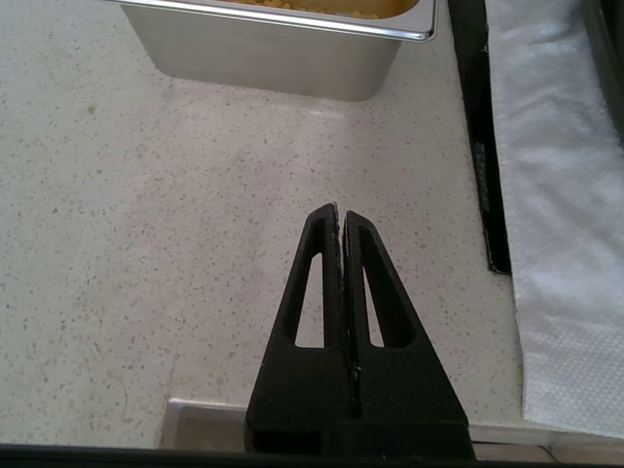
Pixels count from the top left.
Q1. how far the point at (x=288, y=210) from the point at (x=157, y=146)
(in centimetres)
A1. 13.2 centimetres

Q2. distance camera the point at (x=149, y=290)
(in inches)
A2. 11.9 inches

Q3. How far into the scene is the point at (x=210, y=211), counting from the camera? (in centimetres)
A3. 33.3 centimetres

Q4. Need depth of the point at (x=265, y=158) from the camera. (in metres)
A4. 0.359 metres

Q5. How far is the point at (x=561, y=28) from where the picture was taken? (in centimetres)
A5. 42.0 centimetres

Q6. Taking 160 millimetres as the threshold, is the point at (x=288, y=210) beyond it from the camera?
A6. yes

